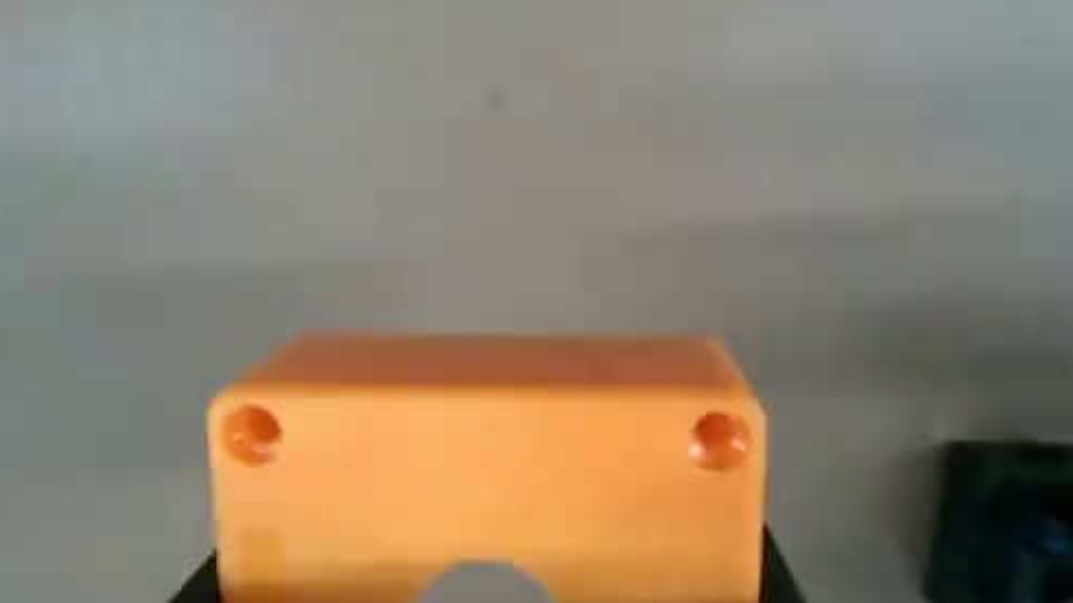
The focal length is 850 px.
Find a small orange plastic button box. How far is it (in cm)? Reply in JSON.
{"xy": [595, 464], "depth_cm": 11.4}
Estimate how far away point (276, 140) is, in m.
0.327
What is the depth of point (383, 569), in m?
0.117
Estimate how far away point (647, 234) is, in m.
0.338
